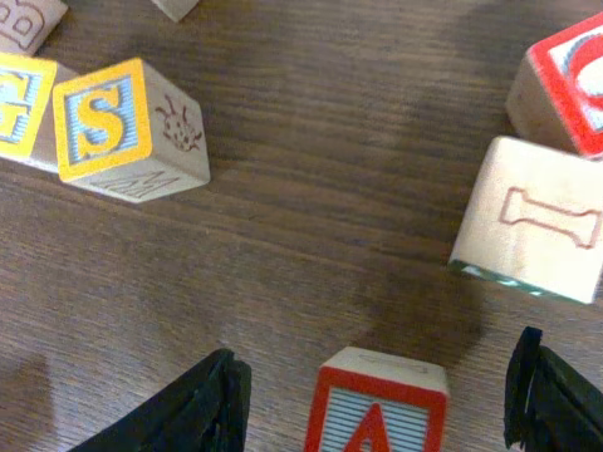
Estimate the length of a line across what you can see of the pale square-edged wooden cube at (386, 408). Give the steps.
Physical span: about 2.9 cm
Edges: (314, 396), (445, 418)
Apparent span = sqrt((445 - 314)^2 + (418 - 396)^2) = 133 px
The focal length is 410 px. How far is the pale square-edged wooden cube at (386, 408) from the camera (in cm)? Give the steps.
Depth = focal length * physical span / apparent span = 410 * 2.9 / 133 = 8.9 cm
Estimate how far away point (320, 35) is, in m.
0.142
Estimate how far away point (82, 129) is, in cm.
11.6
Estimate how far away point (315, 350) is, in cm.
12.6
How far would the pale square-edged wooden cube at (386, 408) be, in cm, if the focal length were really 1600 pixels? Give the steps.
Depth = focal length * physical span / apparent span = 1600 * 2.9 / 133 = 34.9 cm
